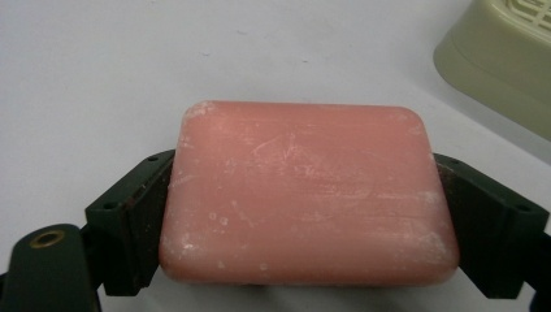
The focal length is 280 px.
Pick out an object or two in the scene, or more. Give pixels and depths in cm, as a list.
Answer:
- pink soap [306, 195]: 7.0 cm

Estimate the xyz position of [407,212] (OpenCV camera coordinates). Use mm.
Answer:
(33, 14, 69)

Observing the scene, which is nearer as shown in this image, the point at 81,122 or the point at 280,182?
the point at 280,182

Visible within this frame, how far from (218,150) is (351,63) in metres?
0.090

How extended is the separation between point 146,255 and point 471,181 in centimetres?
8.4

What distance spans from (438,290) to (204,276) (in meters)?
0.075

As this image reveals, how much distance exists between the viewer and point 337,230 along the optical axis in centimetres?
6.6

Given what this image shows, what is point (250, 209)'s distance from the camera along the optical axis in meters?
0.068

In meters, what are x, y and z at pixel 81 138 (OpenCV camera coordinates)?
(-0.077, -0.007, 0.112)

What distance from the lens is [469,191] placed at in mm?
72

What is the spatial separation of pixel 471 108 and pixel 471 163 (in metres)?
0.029

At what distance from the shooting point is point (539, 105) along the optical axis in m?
0.112

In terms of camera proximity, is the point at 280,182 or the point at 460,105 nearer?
the point at 280,182

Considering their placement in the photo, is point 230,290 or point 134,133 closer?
point 230,290

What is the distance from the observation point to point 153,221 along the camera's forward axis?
2.88 inches

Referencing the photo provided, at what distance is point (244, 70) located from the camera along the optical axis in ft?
0.431

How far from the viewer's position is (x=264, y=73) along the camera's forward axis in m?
0.131

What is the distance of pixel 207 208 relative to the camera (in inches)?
2.68
